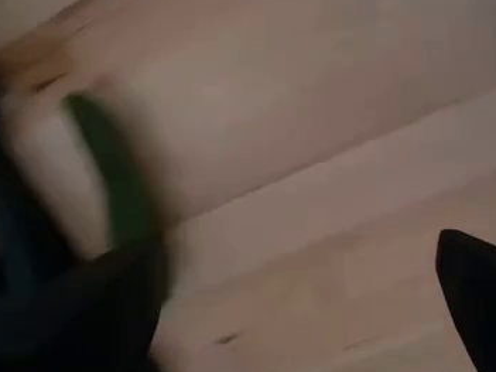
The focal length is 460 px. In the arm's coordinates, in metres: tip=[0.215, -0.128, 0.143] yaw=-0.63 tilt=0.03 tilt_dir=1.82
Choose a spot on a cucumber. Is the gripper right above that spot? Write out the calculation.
Cucumber: pixel (116, 183)
Going straight down, the gripper lands at: (291, 116)
Error right in the image: about -0.104 m
Error up in the image: about -0.040 m
Image right, in the arm's axes = (cos(yaw), sin(yaw)) = (cos(-0.63), sin(-0.63)) = (0.808, -0.589)
Image up, in the arm's axes = (-sin(yaw), cos(yaw)) = (0.589, 0.808)
Move = error right * image right + error up * image up = -0.104 * (0.808, -0.589) + (-0.040) * (0.589, 0.808) = (-0.108, 0.029) m
Goal = tip + move = (0.215, -0.128) + (-0.108, 0.029) = (0.107, -0.099) m
Distance to move = sqrt((-0.108)^2 + 0.029^2) = 0.112 m
Lined up (within 0.02 m)? 0.112 >= 0.02, so no
